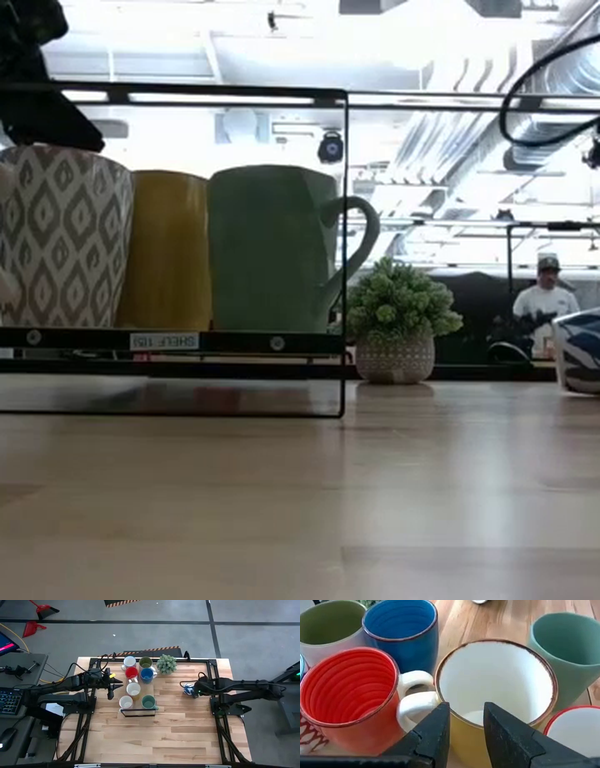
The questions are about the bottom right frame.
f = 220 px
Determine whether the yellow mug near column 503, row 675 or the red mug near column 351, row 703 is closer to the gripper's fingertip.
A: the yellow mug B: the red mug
A: the yellow mug
